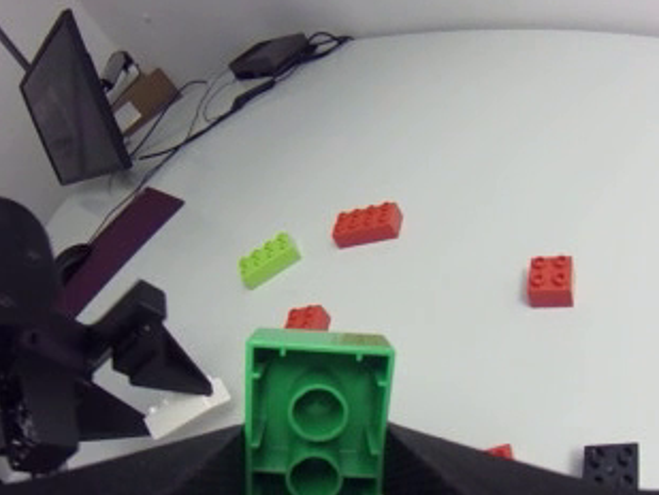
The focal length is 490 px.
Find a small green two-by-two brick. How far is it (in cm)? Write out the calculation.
Position in the image: (276, 257)
Endpoints: (242, 277), (293, 243)
Size in pixels = sqrt((293 - 242)^2 + (277 - 243)^2) = 61 px
Real size: about 6.4 cm
Distance from the camera = focal length * real size / size in pixels = 490 * 6.4 / 61 = 51.4 cm
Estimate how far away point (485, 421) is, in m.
0.286
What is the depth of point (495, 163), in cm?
44.3
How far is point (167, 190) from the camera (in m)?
0.883
